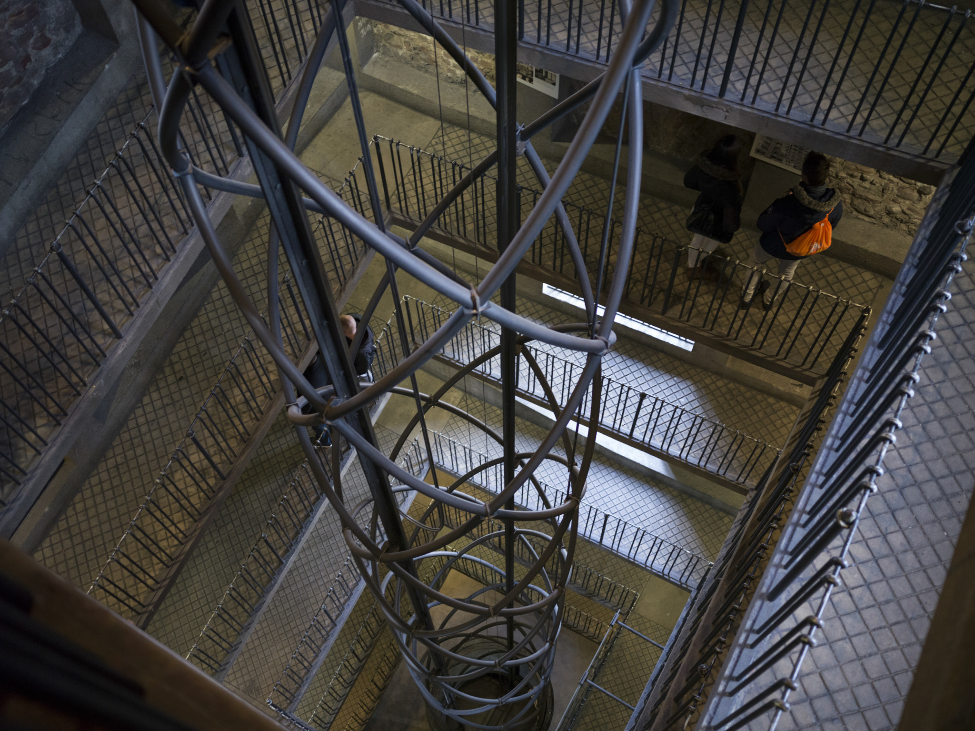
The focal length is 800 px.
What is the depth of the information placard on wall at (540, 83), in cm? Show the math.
Edge pixels: (516, 67), (558, 87)
Actual size ~ 36.8 cm
Size in the image = sqrt((558 - 516)**2 + (87 - 67)**2) = 47 px
Distance = focal length * actual size / size in the image = 800 * 36.8 / 47 = 626.4 cm
